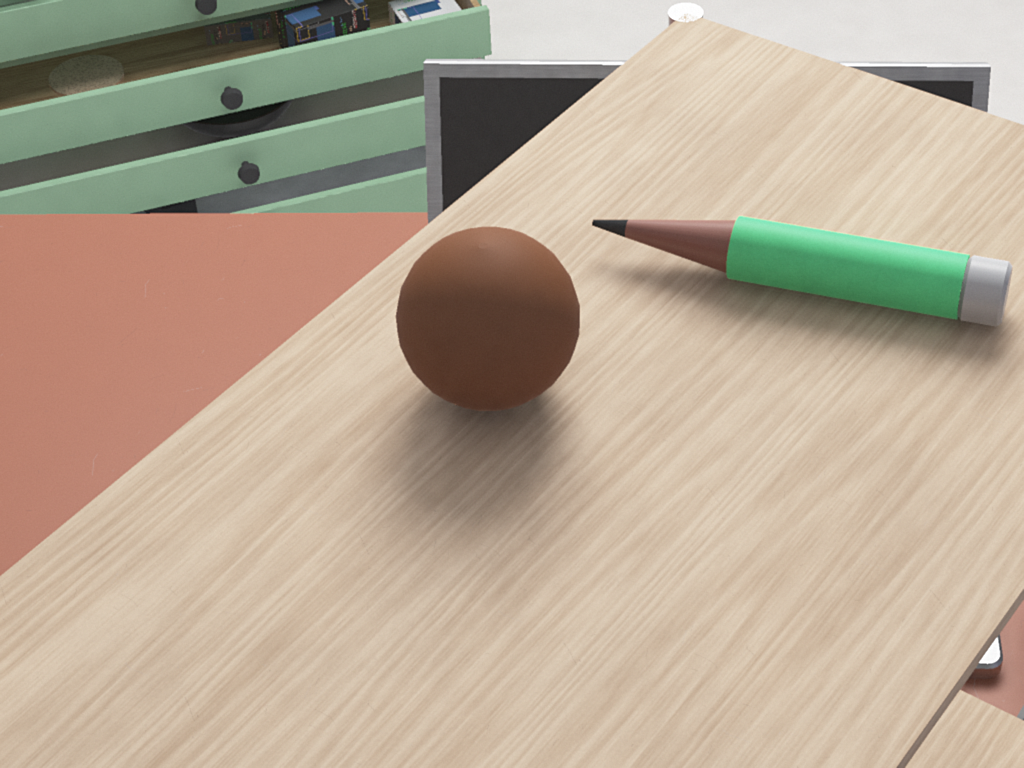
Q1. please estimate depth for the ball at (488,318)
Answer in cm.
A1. 43.0 centimeters.

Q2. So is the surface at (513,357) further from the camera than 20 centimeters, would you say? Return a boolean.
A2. True

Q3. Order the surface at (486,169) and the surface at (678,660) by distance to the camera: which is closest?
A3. The surface at (678,660).

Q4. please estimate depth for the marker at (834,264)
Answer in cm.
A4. 47.4 centimeters.

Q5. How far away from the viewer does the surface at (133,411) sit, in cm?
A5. 118.2 centimeters.

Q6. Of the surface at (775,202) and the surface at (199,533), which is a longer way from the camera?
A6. The surface at (775,202).

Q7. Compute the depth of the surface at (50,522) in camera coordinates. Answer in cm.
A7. 111.5 centimeters.

